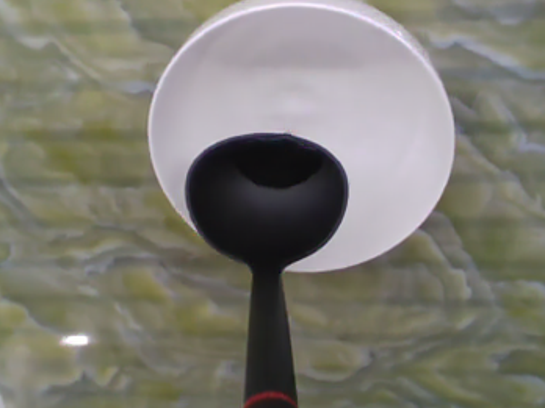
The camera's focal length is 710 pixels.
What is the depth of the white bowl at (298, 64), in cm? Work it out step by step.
Real span ~ 17.9 cm
Edge pixels: (170, 65), (442, 189)
Apparent span = sqrt((442 - 170)**2 + (189 - 65)**2) = 299 px
Distance = focal length * real span / apparent span = 710 * 17.9 / 299 = 42.5 cm
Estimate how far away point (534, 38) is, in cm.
45.5
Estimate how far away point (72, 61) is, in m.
0.493
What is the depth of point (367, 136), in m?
0.483
